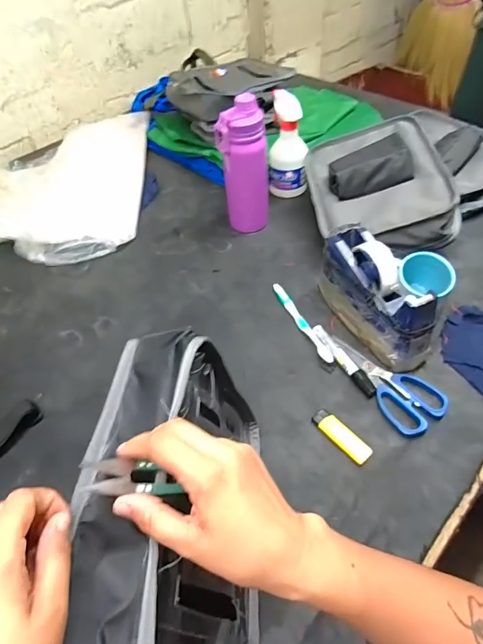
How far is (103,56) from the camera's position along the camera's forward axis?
109.5 cm

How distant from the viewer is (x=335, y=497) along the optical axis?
1.525ft

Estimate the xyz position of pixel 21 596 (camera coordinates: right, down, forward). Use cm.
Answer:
(-11.7, 14.5, 21.2)

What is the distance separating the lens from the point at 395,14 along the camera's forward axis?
1897 mm

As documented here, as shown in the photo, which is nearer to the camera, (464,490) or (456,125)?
(464,490)

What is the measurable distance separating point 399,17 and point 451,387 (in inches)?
83.06

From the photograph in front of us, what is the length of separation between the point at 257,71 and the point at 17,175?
670mm

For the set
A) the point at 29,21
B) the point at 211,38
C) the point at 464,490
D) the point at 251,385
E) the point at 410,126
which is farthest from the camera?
the point at 211,38

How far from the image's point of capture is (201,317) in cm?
66.2

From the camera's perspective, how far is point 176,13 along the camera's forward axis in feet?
3.832

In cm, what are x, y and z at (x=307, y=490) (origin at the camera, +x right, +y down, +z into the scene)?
(7.8, 19.9, 47.3)

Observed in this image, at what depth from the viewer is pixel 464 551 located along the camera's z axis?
46.49 inches

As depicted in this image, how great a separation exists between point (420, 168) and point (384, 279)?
275mm

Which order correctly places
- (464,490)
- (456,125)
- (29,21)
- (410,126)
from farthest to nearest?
(29,21) > (456,125) > (410,126) > (464,490)

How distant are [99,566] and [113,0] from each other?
1.282 metres

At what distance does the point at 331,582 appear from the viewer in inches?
9.68

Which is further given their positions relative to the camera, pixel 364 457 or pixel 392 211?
pixel 392 211

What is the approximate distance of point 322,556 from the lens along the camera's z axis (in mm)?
253

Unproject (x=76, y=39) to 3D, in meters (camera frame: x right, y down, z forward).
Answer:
(-0.424, -0.726, 1.033)

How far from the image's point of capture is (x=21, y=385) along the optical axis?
0.594 metres

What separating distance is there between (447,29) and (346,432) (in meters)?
1.658

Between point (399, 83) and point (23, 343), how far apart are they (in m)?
1.827
